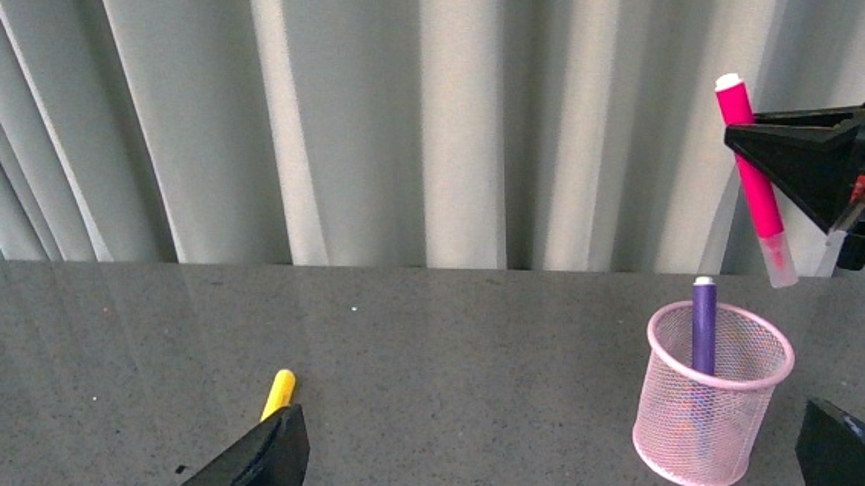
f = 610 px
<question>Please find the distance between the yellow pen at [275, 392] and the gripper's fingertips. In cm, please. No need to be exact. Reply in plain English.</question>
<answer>The yellow pen at [275, 392] is located 40cm from the end effector's fingertips.</answer>
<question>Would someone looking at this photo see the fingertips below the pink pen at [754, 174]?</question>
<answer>Yes.</answer>
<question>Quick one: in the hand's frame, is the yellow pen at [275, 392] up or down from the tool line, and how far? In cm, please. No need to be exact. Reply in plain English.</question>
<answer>The gripper's vertical error to the yellow pen at [275, 392], expressed in its own frame, is 22cm down.</answer>
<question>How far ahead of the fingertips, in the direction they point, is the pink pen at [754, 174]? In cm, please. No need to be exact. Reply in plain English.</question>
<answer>Along the gripper's pointing direction, the pink pen at [754, 174] lies ahead of the fingertips by 23cm.</answer>
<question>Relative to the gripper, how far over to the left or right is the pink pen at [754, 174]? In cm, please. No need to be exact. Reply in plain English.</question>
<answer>Measured left/right from the fingertips, the pink pen at [754, 174] sits 13cm to the right.</answer>
